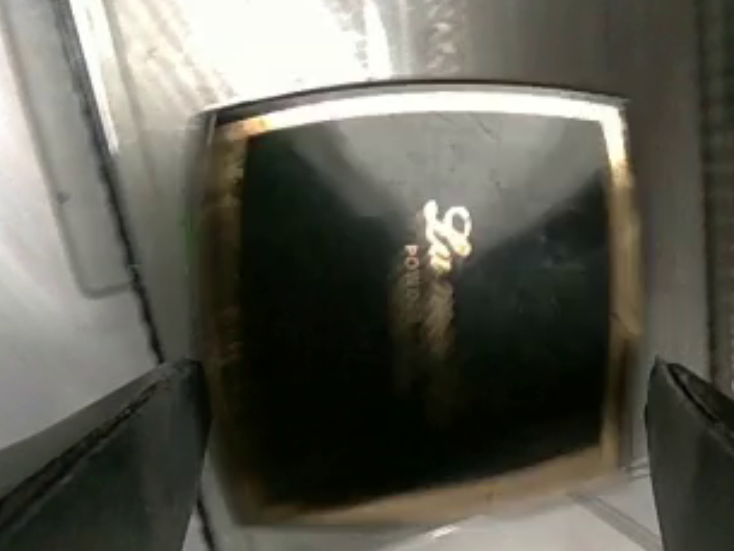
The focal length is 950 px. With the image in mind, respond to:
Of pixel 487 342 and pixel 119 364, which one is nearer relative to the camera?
pixel 487 342

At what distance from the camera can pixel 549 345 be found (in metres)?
0.15

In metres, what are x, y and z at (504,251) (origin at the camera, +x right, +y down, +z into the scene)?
(0.021, -0.004, 0.144)

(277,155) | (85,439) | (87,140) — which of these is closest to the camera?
(85,439)

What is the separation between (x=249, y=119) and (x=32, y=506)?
6.1cm

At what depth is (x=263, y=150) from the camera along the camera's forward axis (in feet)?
0.44

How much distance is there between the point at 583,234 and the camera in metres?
0.15

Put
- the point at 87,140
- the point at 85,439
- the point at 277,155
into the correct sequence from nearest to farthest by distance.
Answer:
the point at 85,439
the point at 277,155
the point at 87,140

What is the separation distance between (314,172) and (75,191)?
0.291 ft

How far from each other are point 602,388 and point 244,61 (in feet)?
0.37

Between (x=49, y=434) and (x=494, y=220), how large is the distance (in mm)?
69

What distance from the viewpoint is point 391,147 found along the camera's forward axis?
0.14m

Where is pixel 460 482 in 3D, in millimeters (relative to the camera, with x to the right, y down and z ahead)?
(15, 32, 147)

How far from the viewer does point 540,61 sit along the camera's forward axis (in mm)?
232

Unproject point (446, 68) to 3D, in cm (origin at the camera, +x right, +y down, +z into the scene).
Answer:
(1.9, -5.0, 22.6)

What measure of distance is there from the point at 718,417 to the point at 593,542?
0.481 ft

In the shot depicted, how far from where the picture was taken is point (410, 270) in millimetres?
141

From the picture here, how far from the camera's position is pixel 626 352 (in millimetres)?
152

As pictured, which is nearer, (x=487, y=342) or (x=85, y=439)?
(x=85, y=439)

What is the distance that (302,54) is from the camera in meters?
0.22

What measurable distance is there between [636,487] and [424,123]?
150 millimetres

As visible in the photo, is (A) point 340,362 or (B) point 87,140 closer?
(A) point 340,362

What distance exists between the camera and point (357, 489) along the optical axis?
0.473 feet
